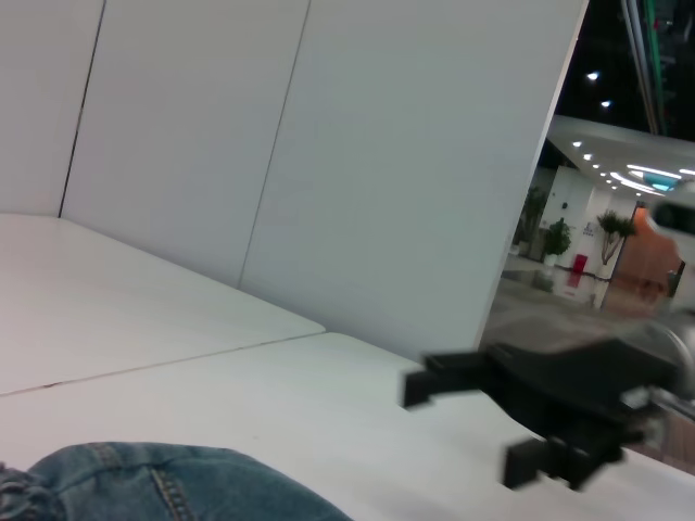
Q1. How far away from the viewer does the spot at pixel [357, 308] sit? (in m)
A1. 0.95

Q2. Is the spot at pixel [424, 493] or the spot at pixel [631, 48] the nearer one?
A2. spot at pixel [424, 493]

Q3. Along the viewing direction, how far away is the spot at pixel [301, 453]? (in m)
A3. 0.53

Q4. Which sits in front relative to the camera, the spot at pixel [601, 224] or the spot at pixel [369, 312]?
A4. spot at pixel [369, 312]

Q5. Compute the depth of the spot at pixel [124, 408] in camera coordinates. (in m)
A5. 0.52

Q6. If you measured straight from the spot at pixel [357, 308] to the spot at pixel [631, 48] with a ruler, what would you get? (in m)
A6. 4.71

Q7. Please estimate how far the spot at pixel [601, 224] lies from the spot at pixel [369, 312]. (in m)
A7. 5.13

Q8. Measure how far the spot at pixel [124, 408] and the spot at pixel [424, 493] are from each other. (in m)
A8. 0.24

